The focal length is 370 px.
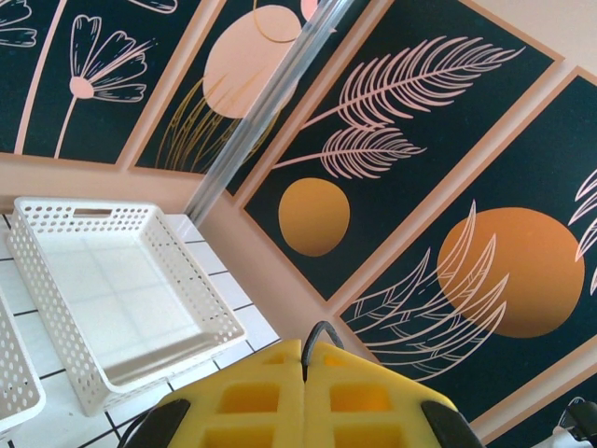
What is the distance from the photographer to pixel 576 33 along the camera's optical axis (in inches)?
22.79

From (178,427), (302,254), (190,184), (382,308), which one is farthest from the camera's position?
(190,184)

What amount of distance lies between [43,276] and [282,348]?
536mm

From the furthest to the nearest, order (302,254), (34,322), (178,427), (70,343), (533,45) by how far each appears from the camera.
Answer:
1. (302,254)
2. (533,45)
3. (34,322)
4. (70,343)
5. (178,427)

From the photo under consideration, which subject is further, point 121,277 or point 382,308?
point 382,308

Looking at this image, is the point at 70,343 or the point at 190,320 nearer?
the point at 70,343

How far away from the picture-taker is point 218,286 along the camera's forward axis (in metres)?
0.81

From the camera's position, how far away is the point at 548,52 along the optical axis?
59.9 centimetres

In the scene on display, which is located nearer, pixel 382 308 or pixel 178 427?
pixel 178 427

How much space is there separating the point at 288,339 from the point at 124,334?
40.2 centimetres

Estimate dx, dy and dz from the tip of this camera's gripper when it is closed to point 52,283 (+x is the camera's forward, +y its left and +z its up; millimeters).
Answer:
(385, 321, -41)

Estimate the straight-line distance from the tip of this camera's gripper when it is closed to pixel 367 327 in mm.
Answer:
722

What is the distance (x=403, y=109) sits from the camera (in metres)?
0.72

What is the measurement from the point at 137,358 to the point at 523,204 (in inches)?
26.65

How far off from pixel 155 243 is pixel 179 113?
10.33 inches

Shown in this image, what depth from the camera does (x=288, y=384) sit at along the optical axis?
0.07 m

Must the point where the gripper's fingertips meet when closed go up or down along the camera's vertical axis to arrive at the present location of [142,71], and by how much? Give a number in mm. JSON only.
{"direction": "up", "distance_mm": 288}

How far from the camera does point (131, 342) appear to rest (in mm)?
568

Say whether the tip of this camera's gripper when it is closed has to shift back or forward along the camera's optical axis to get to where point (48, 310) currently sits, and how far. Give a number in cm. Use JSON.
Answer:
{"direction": "forward", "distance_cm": 40.1}

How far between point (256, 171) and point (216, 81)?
0.24 m

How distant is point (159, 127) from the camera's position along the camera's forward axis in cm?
71.2

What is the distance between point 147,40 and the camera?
1.873 feet

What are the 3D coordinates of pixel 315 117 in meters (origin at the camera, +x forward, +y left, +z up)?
(0.812, -0.042, 0.240)

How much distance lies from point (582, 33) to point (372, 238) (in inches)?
18.83

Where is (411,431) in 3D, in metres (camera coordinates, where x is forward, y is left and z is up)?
(0.057, -0.018, -0.032)

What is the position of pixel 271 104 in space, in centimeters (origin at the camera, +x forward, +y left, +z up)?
(85.0, 5.7, 28.1)

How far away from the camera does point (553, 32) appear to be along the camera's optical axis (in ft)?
1.95
